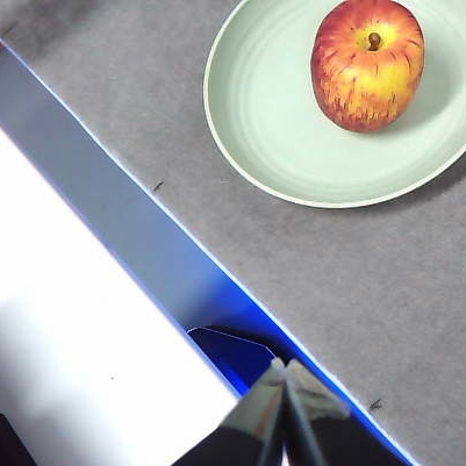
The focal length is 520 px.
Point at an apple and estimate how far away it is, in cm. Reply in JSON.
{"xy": [367, 51], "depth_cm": 30.1}
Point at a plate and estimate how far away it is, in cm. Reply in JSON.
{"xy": [272, 133], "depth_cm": 37.4}
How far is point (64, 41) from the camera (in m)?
0.440
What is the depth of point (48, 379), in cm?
37.6
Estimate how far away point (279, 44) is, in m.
0.395
